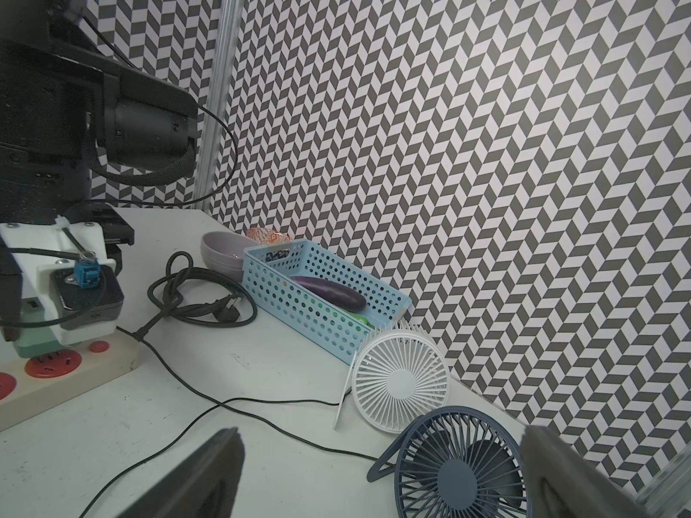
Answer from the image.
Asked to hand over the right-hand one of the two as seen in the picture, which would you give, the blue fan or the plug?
The blue fan
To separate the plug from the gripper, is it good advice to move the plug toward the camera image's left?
Yes
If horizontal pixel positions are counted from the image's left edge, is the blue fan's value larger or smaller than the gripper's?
Larger
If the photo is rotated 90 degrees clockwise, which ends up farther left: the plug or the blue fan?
The blue fan
